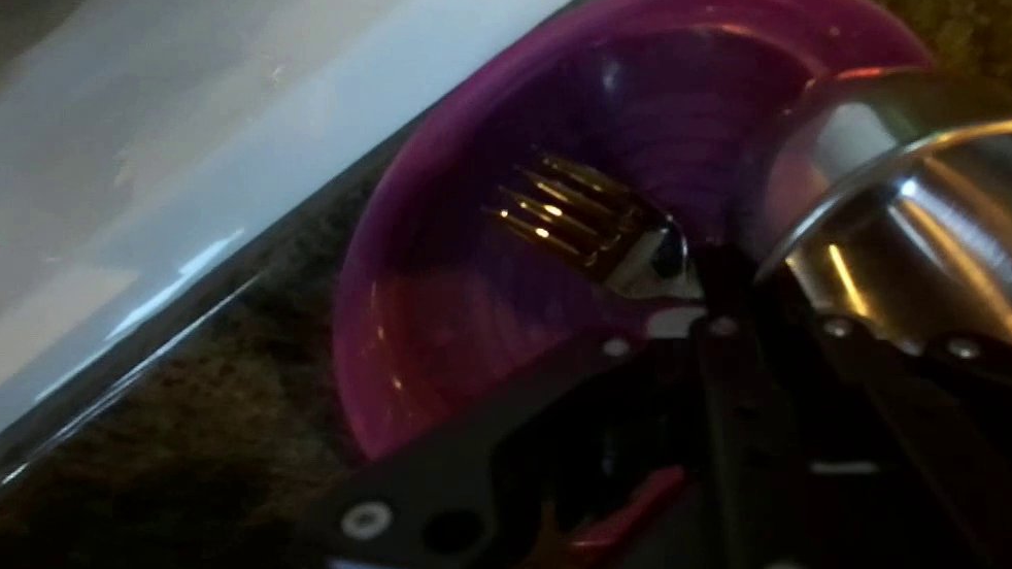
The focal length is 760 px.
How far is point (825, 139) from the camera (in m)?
0.15
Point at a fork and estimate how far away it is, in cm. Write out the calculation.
Pixel: (601, 231)
Edges: (577, 270), (627, 187)
Apparent size = √((627 - 577)² + (270 - 187)²) = 97 px
True size ≈ 2.5 cm
Distance = focal length × true size / apparent size = 760 × 2.5 / 97 = 19.6 cm
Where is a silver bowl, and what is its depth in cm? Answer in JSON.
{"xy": [962, 218], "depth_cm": 18.8}
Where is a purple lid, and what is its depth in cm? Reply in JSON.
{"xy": [694, 93], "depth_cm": 20.5}
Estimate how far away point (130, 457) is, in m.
0.20
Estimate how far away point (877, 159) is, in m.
0.14
